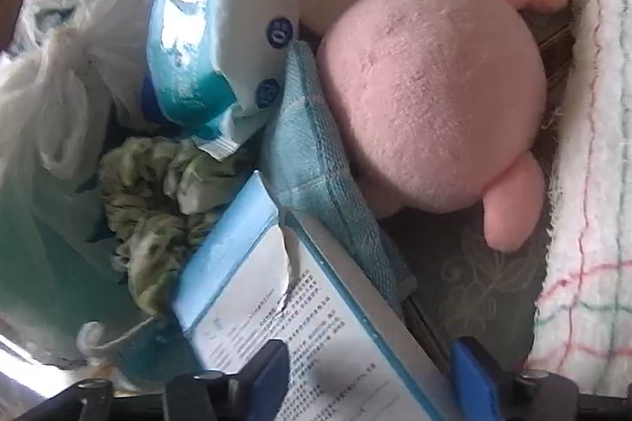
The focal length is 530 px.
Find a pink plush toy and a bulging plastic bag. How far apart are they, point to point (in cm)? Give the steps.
Pink plush toy: pixel (431, 68), depth ≈ 17.2 cm
Bulging plastic bag: pixel (27, 242), depth ≈ 24.4 cm
Difference in the image plane ≈ 21.7 cm
Depth difference = 24.4 - 17.2 = 7.2 cm
Distance = sqrt(difference in the image plane^2 + depth difference^2) = sqrt(21.7^2 + 7.2^2) = 22.9 cm
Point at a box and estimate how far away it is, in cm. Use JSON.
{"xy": [369, 419], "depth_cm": 18.0}
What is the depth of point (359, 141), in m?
0.195
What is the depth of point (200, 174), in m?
0.228
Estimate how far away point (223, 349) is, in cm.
22.2
